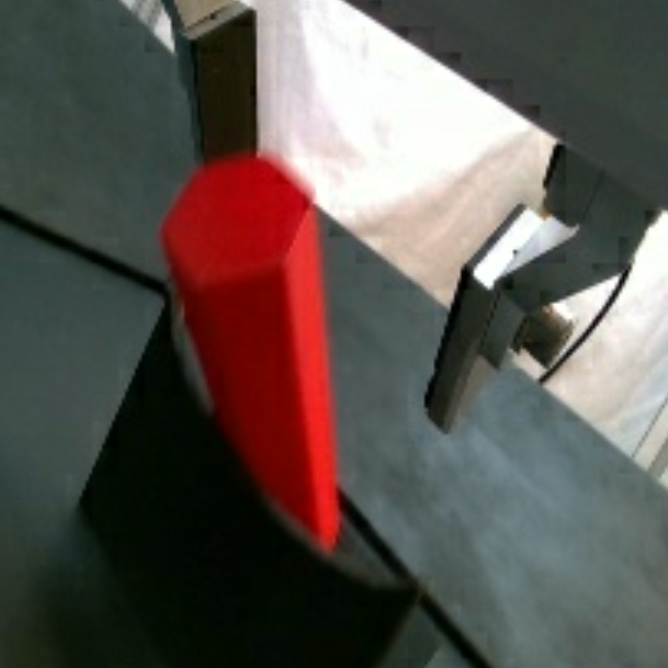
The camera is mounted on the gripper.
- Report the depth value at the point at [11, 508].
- 0.170 meters
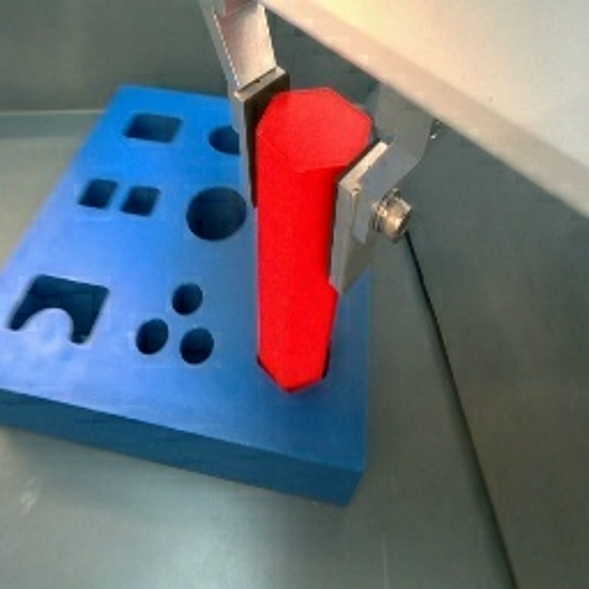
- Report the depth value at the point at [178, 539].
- 0.201 meters
